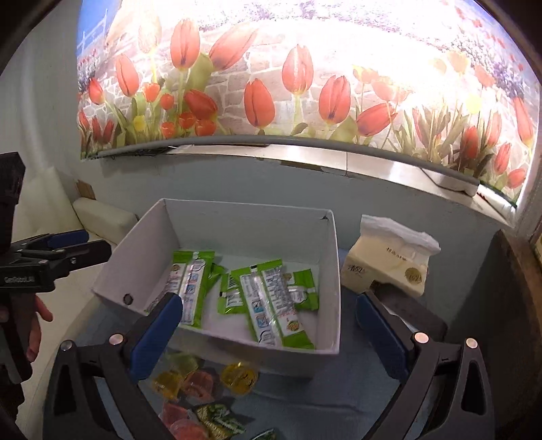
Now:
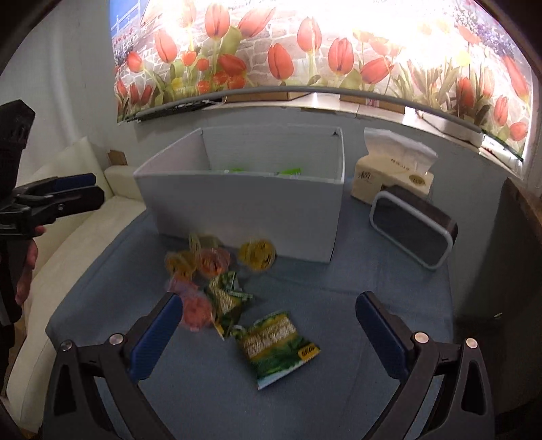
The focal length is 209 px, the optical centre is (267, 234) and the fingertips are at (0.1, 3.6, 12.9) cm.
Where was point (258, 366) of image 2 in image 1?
out of view
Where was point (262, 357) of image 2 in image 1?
out of view
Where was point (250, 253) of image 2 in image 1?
[234, 383]
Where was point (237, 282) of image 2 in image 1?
[225, 409]
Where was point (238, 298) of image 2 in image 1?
[229, 430]
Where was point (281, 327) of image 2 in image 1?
out of view
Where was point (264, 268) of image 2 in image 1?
[248, 390]
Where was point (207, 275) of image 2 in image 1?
[193, 398]
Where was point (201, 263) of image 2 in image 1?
[185, 388]
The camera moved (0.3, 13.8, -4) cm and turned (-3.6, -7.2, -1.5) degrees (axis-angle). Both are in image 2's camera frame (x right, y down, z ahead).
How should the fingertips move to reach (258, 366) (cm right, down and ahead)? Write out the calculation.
Same point in image 1: out of view, so can't triangulate
Depth ≈ 16.7 cm
Right of the camera ≈ -0.8 cm
Down from the camera ≈ 12.4 cm
From the fingertips = (right, down, depth) - fingertips = (-0.8, 12.4, 16.7) - (0.1, 3.6, 12.9) = (-0.9, 8.8, 3.8) cm
Between the fingers? no
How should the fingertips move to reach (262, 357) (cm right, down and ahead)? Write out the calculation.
Same point in image 1: out of view, so can't triangulate
Depth ≈ 17.3 cm
Right of the camera ≈ -0.4 cm
Down from the camera ≈ 11.7 cm
From the fingertips = (right, down, depth) - fingertips = (-0.4, 11.7, 17.3) - (0.1, 3.6, 12.9) = (-0.5, 8.1, 4.4) cm
Between the fingers? no
